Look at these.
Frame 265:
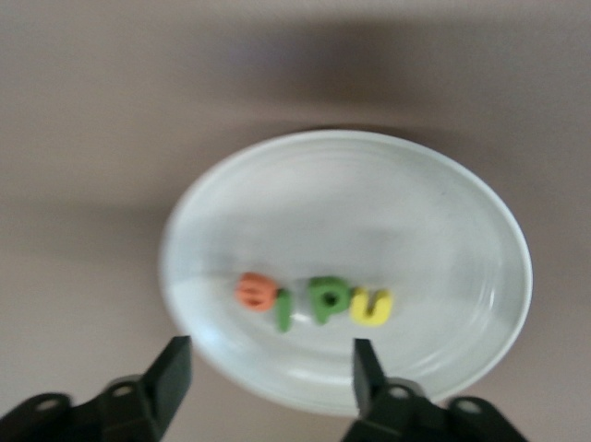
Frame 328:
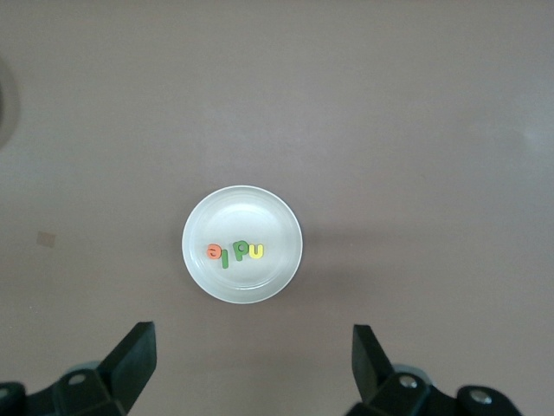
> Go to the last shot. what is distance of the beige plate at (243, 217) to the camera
Around 56.9 cm.
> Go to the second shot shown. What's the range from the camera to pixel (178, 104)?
Around 55.5 cm.
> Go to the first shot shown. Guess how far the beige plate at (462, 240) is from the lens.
Around 18.8 cm.
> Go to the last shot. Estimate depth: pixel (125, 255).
Around 57.8 cm.
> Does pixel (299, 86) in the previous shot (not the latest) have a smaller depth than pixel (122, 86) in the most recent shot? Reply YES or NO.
YES.
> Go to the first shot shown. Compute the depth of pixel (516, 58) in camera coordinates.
Around 15.1 cm.
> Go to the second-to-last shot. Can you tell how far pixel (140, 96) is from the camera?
Around 18.3 cm.
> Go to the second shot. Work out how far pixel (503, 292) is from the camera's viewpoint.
Around 58.8 cm.
